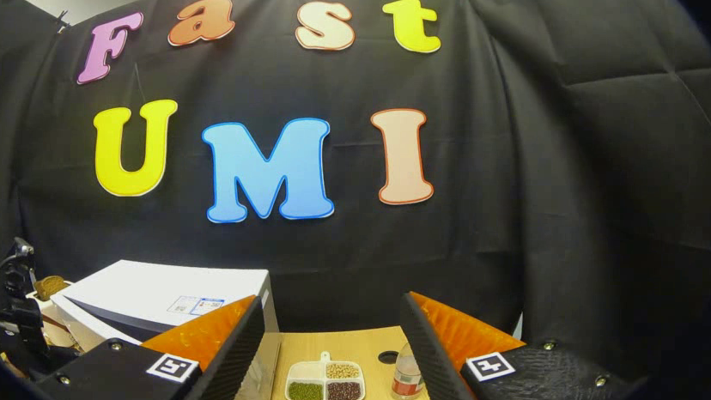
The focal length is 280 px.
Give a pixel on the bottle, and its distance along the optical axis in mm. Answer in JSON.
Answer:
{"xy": [407, 376], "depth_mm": 348}

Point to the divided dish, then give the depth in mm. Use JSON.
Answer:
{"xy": [325, 383], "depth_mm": 431}

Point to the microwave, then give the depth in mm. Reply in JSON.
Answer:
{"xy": [167, 294], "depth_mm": 369}

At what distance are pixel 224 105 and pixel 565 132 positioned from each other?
893 millimetres

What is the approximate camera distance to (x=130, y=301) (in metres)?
0.312

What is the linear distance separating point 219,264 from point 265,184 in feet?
0.923

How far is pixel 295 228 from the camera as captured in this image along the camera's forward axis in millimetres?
692

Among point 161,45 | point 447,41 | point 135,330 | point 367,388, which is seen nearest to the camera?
point 135,330

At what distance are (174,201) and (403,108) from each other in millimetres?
703

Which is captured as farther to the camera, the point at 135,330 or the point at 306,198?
the point at 306,198

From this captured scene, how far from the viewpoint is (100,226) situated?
21.96 inches

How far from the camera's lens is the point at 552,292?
0.515 meters

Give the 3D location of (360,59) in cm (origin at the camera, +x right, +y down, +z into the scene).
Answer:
(2.2, -46.1, 70.2)

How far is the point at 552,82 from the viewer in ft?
1.693

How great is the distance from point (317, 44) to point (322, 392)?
3.210ft

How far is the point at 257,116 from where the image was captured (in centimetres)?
65.3

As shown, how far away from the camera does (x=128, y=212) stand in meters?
0.584

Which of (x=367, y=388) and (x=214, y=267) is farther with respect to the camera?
(x=214, y=267)

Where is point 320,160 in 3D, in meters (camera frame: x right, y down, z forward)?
(-0.089, -0.114, 0.696)

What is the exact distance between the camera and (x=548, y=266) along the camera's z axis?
0.538 metres
